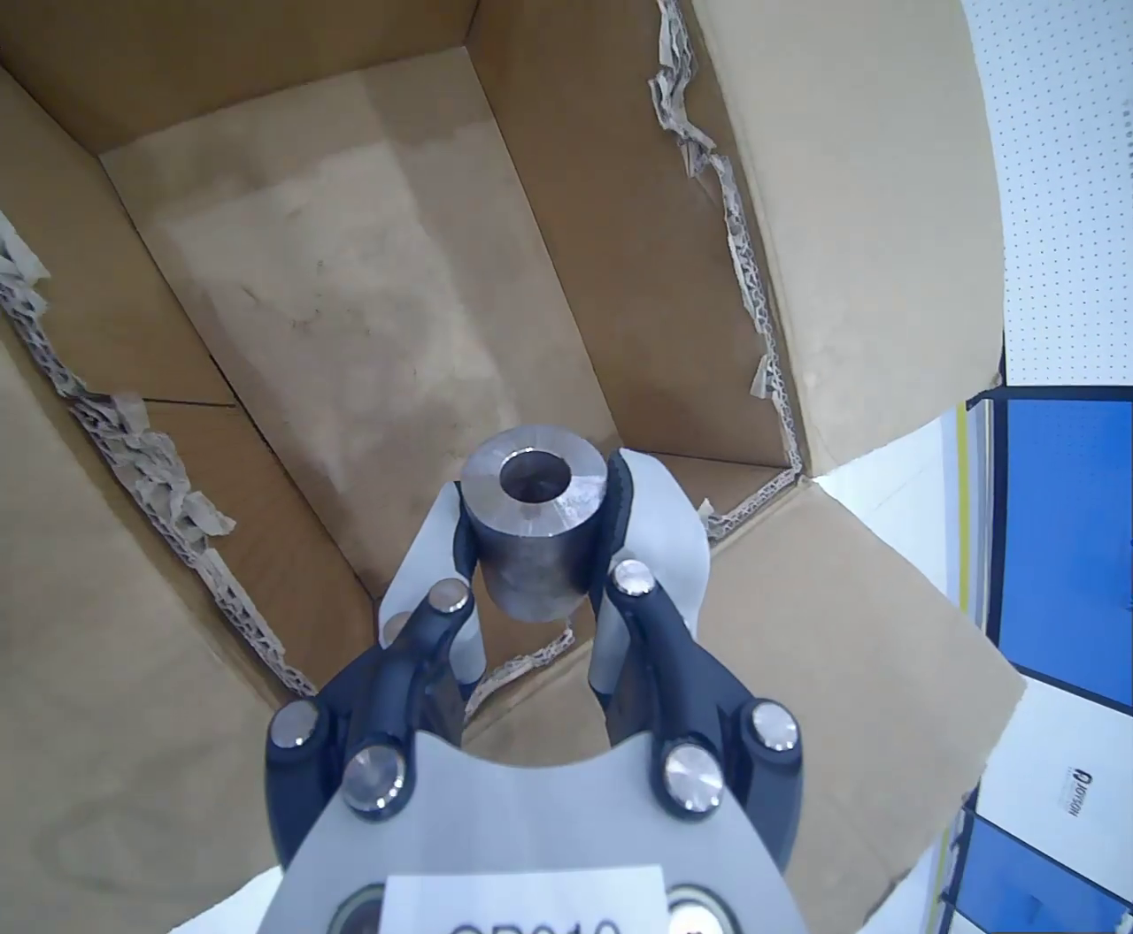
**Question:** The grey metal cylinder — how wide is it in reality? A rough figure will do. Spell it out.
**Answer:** Three centimetres.

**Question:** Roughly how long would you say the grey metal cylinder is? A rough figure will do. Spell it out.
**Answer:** Six centimetres.

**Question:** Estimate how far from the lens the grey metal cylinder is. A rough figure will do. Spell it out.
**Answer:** Twelve centimetres.

